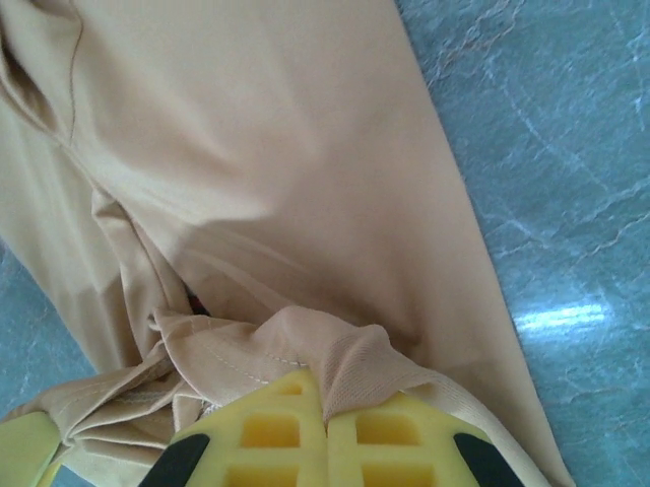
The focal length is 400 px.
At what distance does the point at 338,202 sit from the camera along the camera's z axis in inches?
5.43

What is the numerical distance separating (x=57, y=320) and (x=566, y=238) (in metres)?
0.250

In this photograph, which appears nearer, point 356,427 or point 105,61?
point 356,427

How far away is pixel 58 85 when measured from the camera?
14.2cm

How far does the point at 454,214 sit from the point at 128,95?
12.2cm

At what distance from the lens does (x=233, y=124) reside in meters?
0.137

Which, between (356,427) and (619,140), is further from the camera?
(619,140)

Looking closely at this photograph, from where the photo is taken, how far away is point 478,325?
14.1 centimetres

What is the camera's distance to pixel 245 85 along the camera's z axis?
0.131m

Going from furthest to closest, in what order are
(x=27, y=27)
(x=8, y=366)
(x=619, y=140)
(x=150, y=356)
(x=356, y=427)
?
(x=8, y=366) > (x=150, y=356) > (x=27, y=27) > (x=619, y=140) > (x=356, y=427)

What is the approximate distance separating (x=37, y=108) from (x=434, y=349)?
17.7 centimetres

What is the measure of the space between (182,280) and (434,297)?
106 millimetres

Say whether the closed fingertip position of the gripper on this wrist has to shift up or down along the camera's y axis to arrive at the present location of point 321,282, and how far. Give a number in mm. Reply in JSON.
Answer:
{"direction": "up", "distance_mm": 19}

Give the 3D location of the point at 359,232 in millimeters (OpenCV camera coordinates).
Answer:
(10, -3, 140)

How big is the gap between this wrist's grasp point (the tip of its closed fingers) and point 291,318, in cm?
2.8

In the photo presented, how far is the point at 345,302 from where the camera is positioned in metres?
0.152

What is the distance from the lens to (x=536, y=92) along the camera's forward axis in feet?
0.361

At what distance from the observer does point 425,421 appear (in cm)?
6.7

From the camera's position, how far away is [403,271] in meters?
0.141

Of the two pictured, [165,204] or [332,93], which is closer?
[332,93]

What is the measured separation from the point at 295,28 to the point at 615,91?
9.2 centimetres

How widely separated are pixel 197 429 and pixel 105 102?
0.416 feet

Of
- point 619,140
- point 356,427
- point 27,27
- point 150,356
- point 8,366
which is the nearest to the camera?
point 356,427

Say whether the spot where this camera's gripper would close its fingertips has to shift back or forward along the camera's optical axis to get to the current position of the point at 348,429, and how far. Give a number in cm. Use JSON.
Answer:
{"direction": "back", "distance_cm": 2.9}

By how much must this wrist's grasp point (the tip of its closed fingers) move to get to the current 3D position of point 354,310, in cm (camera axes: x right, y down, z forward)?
(0.9, -0.8, 5.9)

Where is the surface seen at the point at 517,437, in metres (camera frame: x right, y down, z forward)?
(0.073, 0.077, 0.153)

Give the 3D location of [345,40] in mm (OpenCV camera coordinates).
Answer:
(5, -60, 118)
